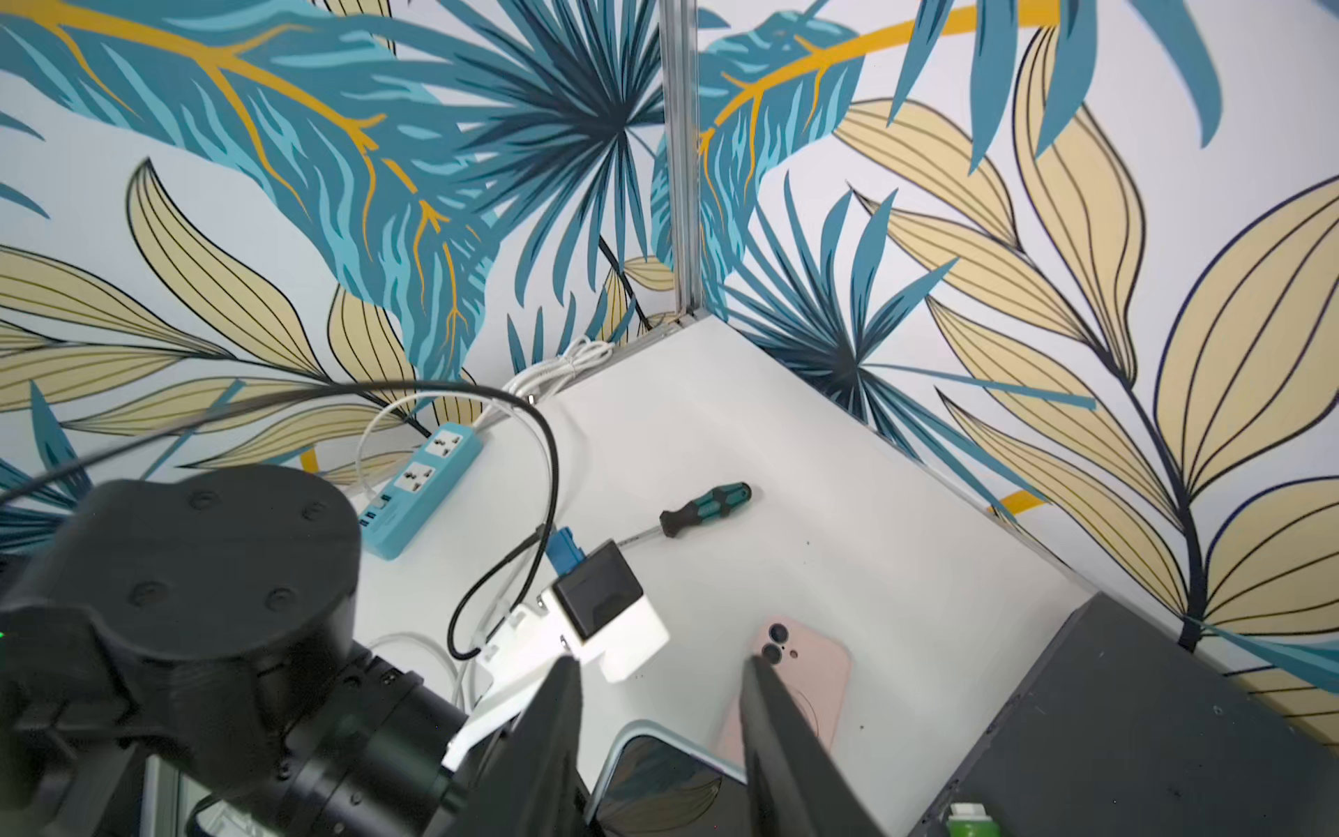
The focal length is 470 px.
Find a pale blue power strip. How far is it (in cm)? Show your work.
Position in the image: (425, 480)
Edges: (399, 473), (438, 505)
Size in pixels = √((438 − 399)² + (505 − 473)²) = 50 px
Actual size ≈ 5.6 cm
Distance = focal length × actual size / size in pixels = 470 × 5.6 / 50 = 52.6 cm
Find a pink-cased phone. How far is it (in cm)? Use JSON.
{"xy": [811, 660], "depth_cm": 39.7}
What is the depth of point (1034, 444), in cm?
43.9
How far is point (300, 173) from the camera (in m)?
0.44
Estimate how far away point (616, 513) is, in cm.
51.8
